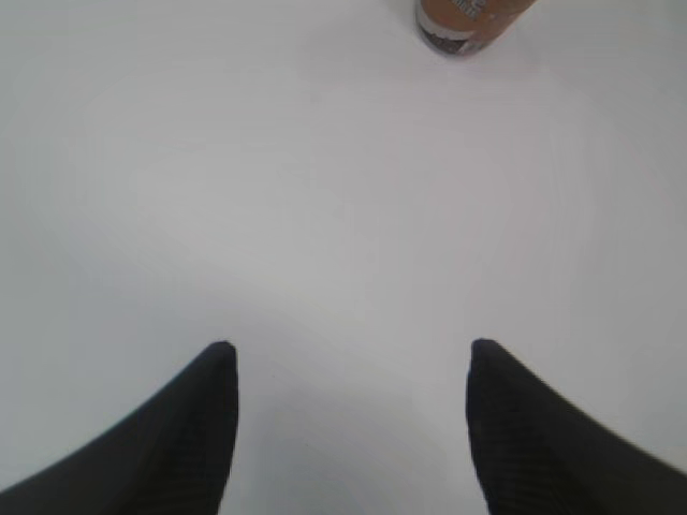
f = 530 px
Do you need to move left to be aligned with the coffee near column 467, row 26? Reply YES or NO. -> NO.
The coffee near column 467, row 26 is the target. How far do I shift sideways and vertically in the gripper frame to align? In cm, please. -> Right by 6.5 centimetres, then up by 7.8 centimetres.
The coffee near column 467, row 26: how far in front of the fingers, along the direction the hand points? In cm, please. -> About 21.7 centimetres.
